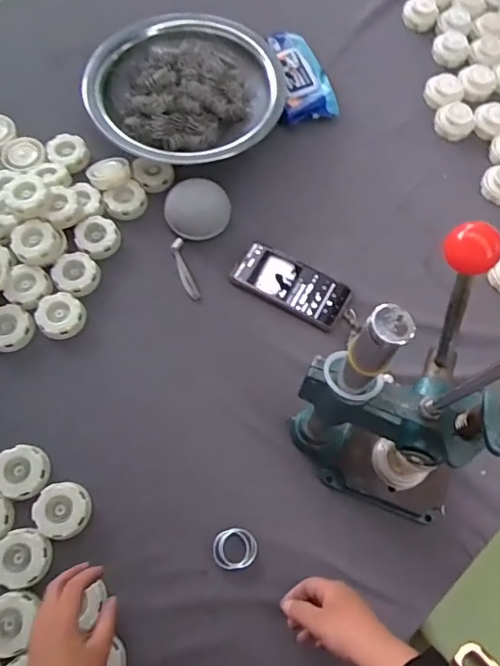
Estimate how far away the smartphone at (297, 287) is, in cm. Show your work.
Opposite edges: (240, 259), (343, 313)
True span across the line of sight ≈ 18.6 cm
Span in pixels = √((343 - 240)² + (313 - 259)²) = 116 px
Focal length ≈ 510 px
Distance = focal length × true span / span in pixels = 510 × 18.6 / 116 = 81.8 cm
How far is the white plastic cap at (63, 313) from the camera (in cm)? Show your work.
Opposite edges: (33, 315), (87, 315)
True span across the line of sight ≈ 8.3 cm
Span in pixels = 87 - 33 = 54 px
Distance = focal length × true span / span in pixels = 510 × 8.3 / 54 = 78.4 cm
